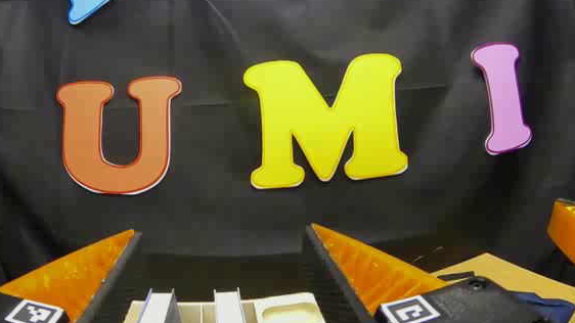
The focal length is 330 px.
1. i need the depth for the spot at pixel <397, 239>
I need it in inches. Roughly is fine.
About 28 inches.
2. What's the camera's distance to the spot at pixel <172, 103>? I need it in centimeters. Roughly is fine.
About 61 centimeters.
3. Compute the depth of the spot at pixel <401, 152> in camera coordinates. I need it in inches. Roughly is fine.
About 26 inches.
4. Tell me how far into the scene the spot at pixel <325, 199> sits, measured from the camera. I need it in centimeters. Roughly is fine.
About 67 centimeters.
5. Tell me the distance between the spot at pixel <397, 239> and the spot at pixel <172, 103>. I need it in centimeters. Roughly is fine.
About 60 centimeters.
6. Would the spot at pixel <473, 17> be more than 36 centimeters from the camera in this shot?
Yes.
